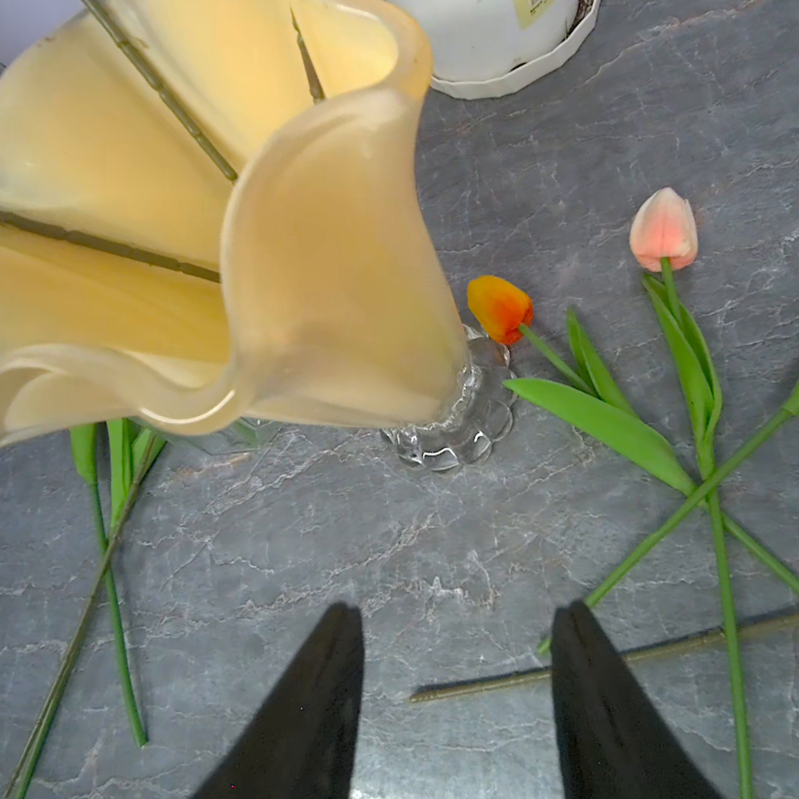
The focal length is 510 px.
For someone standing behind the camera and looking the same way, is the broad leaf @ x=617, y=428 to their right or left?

Right

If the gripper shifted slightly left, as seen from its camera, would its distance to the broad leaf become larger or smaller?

Larger

